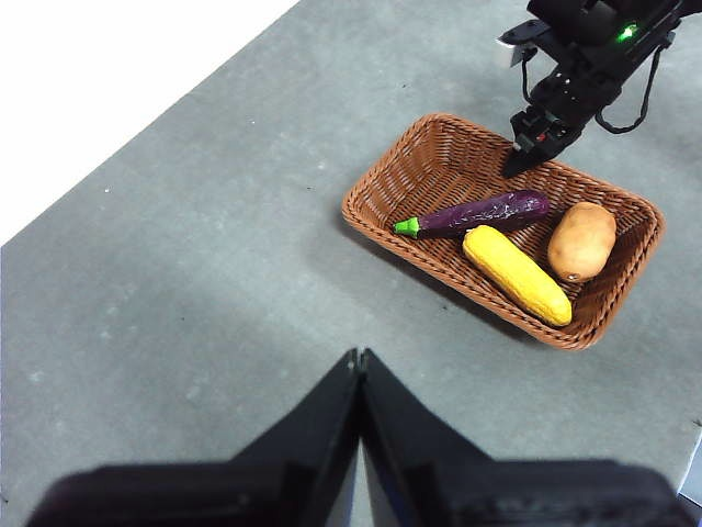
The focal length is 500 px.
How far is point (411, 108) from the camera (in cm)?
72.0
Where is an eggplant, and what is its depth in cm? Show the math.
Location: (510, 211)
Edge pixels: (404, 234), (547, 202)
Size in pixels = √((547 - 404)² + (234 - 202)²) = 147 px
Actual size ≈ 15.8 cm
Depth = focal length · actual size / size in pixels = 500 · 15.8 / 147 = 53.7 cm
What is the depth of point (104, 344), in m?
0.568
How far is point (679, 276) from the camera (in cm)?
53.3
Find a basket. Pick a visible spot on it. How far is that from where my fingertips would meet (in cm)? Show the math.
Where the fingertips would meet: at (359, 365), depth ≈ 13.3 cm
Basket: at (444, 164), depth ≈ 63.3 cm
Ahead = object depth - fingertip depth = 63.3 - 13.3 = 50.0 cm
Right of the fingertips ≈ 10.8 cm
Down from the fingertips ≈ -15.4 cm
Straight-line distance = √(ahead² + right² + down²) = √(50.0² + 10.8² + (-15.4)²) = 53.4 cm
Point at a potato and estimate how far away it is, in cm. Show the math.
Location: (584, 238)
Edge pixels: (564, 279), (600, 205)
Size in pixels = √((600 - 564)² + (279 - 205)²) = 82 px
Actual size ≈ 8.8 cm
Depth = focal length · actual size / size in pixels = 500 · 8.8 / 82 = 53.7 cm
